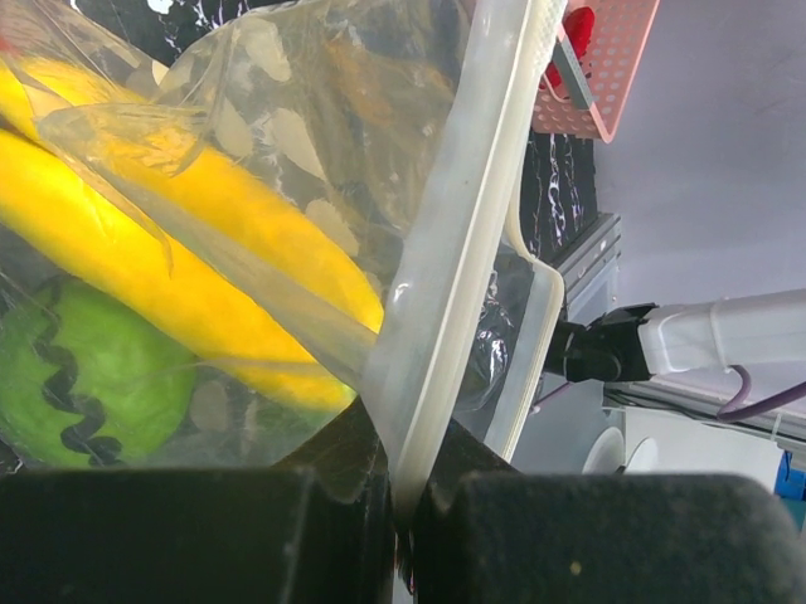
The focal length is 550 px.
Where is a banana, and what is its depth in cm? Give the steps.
Location: (11, 175)
Endpoints: (88, 282), (131, 220)
Apparent size = √((131 - 88)² + (282 - 220)²) = 75 px
Physical size ≈ 2.7 cm
Distance from the camera = focal length × physical size / apparent size = 550 × 2.7 / 75 = 19.8 cm
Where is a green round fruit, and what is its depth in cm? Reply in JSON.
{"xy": [86, 384], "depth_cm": 21.2}
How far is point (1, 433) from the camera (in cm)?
24.1
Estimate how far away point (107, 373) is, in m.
0.209
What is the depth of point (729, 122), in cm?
64.5
